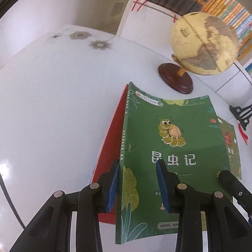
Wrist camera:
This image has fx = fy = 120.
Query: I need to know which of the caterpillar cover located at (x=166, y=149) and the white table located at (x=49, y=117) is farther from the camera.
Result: the white table
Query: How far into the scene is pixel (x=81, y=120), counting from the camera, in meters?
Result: 0.223 meters
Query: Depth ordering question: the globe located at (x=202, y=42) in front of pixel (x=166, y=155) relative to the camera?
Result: nope
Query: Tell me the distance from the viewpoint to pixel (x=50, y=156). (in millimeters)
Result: 178 millimeters
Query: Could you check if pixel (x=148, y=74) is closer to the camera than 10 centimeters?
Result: nope
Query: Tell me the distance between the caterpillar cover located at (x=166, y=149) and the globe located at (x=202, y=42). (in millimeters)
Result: 235 millimeters
